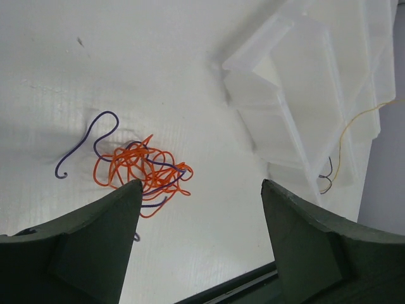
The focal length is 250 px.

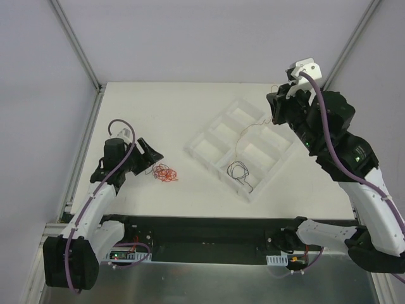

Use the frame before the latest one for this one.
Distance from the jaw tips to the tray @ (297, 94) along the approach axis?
226 mm.
